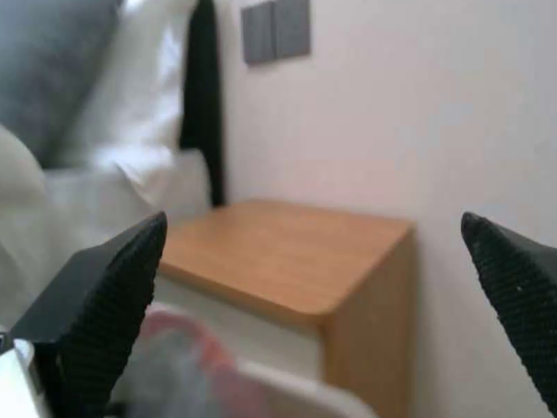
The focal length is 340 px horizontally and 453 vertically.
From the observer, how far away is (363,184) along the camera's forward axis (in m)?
0.66

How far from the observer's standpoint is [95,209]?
0.59 m

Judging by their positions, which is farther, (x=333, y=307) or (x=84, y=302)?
(x=333, y=307)

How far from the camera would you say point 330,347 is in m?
0.38

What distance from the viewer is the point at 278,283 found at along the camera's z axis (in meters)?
0.44

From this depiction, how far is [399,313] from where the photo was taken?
0.55 metres

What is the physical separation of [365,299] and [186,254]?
10.86 inches

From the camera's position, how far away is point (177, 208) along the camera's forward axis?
72.0 cm

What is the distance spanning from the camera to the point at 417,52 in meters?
0.56

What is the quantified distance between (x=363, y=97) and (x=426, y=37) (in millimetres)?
130

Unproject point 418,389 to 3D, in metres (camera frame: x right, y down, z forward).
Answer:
(0.283, 0.273, 0.674)

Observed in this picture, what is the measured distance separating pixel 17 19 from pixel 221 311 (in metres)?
0.51

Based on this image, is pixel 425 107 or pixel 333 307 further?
pixel 425 107

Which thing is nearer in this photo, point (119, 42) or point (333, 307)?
point (333, 307)

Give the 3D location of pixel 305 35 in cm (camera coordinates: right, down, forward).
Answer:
(5.3, -25.9, 67.1)

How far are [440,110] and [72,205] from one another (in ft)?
2.06

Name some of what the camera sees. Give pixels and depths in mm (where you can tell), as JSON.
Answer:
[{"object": "table", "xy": [283, 251], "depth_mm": 530}, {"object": "bag", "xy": [178, 356]}]

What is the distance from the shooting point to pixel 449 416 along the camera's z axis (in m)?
0.65
